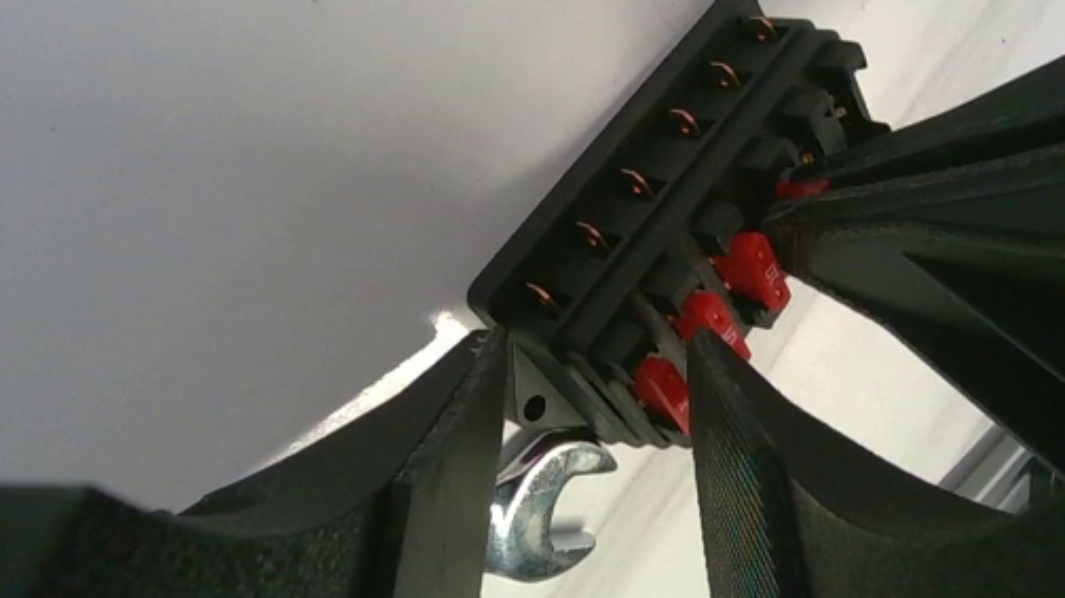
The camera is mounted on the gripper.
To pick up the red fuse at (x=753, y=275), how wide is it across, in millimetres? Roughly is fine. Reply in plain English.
Edge to edge, the red fuse at (x=753, y=275) spans 10 millimeters.
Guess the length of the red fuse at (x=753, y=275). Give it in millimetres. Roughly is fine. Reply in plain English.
The object referred to as the red fuse at (x=753, y=275) is roughly 17 millimeters long.
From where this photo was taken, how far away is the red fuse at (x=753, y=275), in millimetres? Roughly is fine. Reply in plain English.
The range from the camera to the red fuse at (x=753, y=275) is 159 millimeters.
